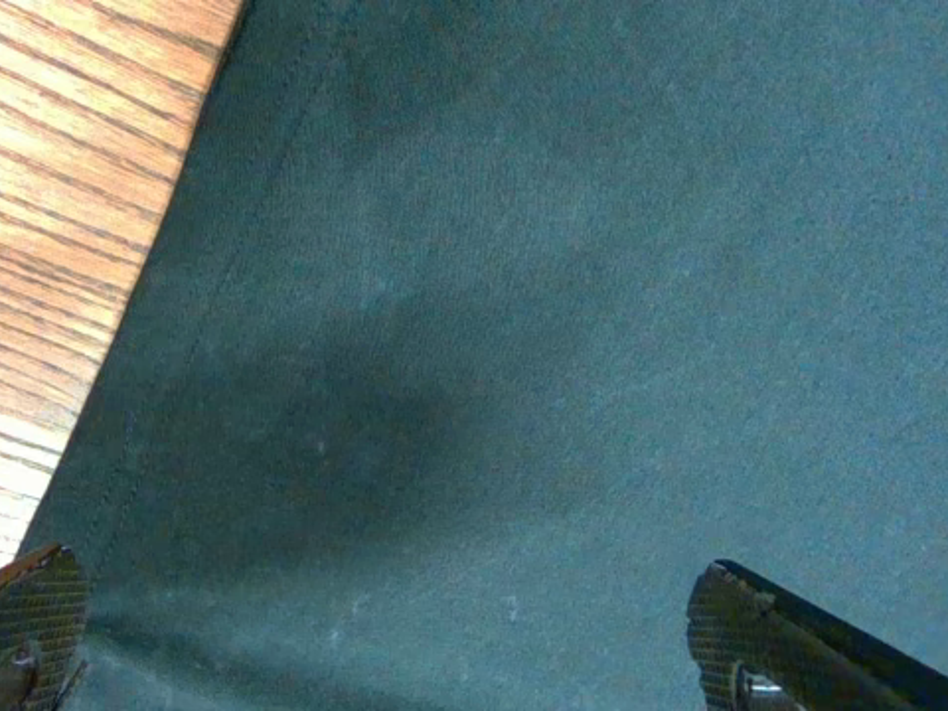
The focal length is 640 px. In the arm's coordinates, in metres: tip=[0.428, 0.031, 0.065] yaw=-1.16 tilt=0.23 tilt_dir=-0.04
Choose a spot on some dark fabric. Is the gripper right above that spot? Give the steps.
Dark fabric: pixel (571, 334)
Going straight down, the gripper lands at: (359, 418)
Gap right in the picture ≈ 0.055 m
Gap up in the picture ≈ 0.022 m
Picture right, in the arm's axes = (cos(yaw), sin(yaw)) = (cos(-1.16), sin(-1.16)) = (0.399, -0.917)
Picture up, in the arm's axes = (-sin(yaw), cos(yaw)) = (0.917, 0.399)
Move = gap right × picture right + gap up × picture up = 0.055 × (0.399, -0.917) + 0.022 × (0.917, 0.399) = (0.042, -0.042) m
New position = tip + move = (0.428, 0.031) + (0.042, -0.042) = (0.470, -0.011) m
Length of the move = √(0.042² + (-0.042)²) = 0.059 m
Lined up (within 0.02 m)? 0.059 ≥ 0.02, so no
